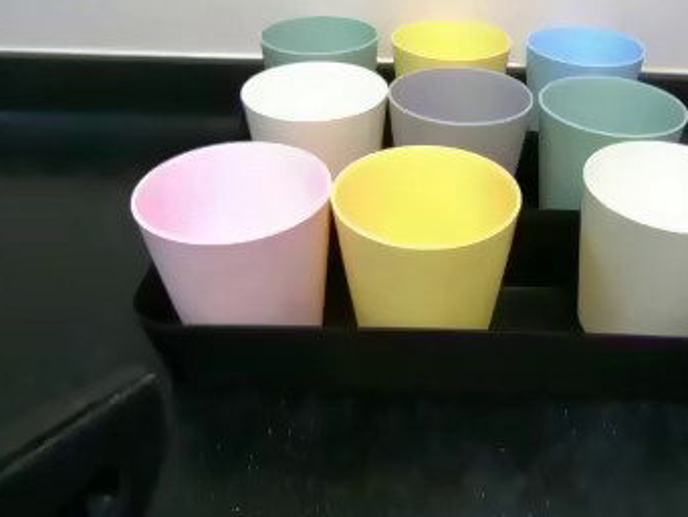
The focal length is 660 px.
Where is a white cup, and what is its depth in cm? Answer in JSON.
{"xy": [672, 200], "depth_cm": 29.6}
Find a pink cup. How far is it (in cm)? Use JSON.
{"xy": [228, 200], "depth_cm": 29.0}
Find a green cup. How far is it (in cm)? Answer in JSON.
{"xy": [602, 110], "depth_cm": 36.5}
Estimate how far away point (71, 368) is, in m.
0.288
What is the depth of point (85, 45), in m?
0.479
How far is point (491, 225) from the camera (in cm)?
28.0
